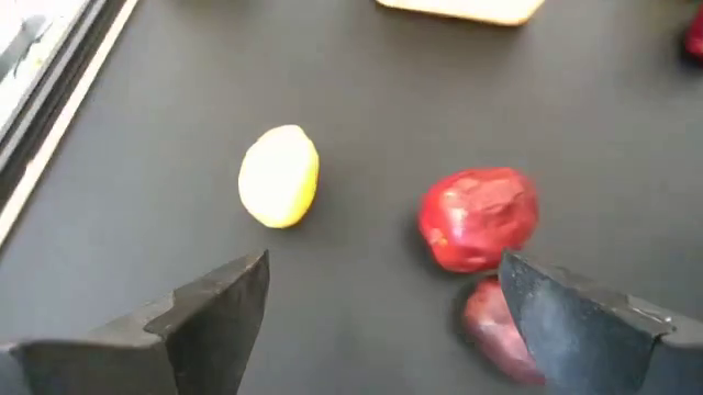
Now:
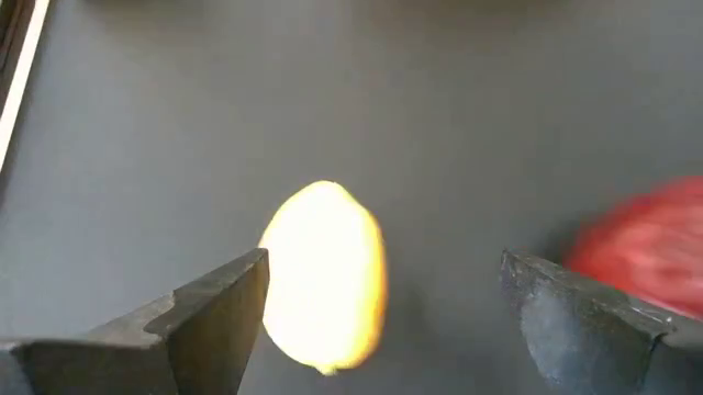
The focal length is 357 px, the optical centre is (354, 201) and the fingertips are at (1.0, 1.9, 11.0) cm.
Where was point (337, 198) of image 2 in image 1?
[297, 136]
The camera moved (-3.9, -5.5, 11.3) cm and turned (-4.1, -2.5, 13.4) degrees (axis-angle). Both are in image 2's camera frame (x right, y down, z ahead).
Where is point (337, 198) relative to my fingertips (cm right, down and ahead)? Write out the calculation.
Same point in image 1: (297, 136)
Lens distortion: small
Corrected for the turn = (297, 136) rotated by (4.1, 2.5, -13.4) degrees = (295, 123)
Disparity in y = 123 - 198 = -75 px
Pixels from centre = 123 - 201 = -78 px
Depth = (focal length * move down - pixels from centre * move ahead) / disparity = (357 * (-5.5) - (-78) * 11.3) / (-75) = (-1963.5 - (-881.4)) / (-75) = -1082.1 / (-75) = 14.4 cm
Right of the camera = (x - centre x) * depth / focal length = (337 - 354) * 14.4 / 357 = -0.7 cm
Down from the camera = (y - centre y) * depth / focal length = (198 - 201) * 14.4 / 357 = -0.1 cm
Offset = (right, down, depth) - fingertips = (-0.7, -0.1, 14.4) - (1.0, 1.9, 11.0) = (-1.7, -2.0, 3.4) cm
Is that point where the fingertips would close? no
